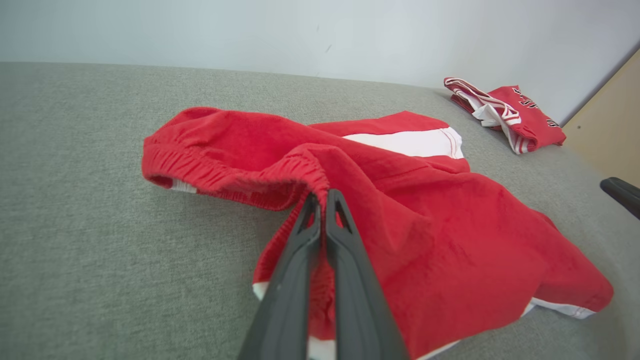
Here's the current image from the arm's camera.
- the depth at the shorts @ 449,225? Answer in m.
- 0.193m
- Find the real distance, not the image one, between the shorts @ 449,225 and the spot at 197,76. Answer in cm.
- 30.7cm
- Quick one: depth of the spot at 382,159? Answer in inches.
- 6.8in
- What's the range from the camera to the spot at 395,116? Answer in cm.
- 27.9cm
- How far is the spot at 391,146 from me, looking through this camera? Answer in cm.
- 22.5cm
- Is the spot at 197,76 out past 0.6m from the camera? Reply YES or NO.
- NO
